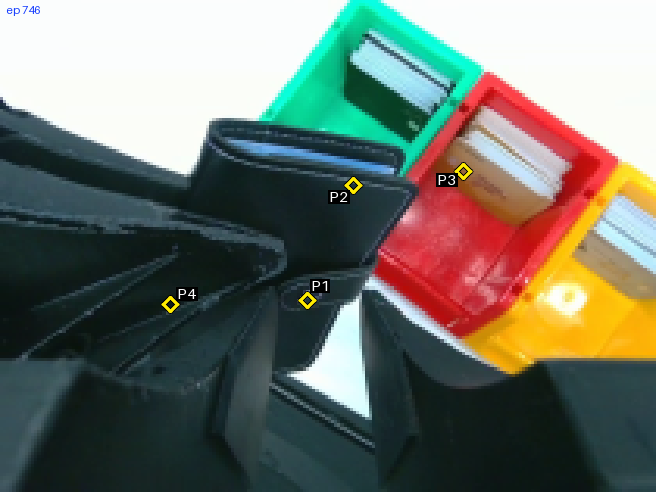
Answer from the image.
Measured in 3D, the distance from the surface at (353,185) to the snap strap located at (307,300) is 2 in.
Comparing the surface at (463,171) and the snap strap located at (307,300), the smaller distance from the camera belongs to the snap strap located at (307,300).
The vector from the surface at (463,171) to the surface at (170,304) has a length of 12 in.
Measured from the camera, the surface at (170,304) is 5 in away.
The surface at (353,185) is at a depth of 5 in.
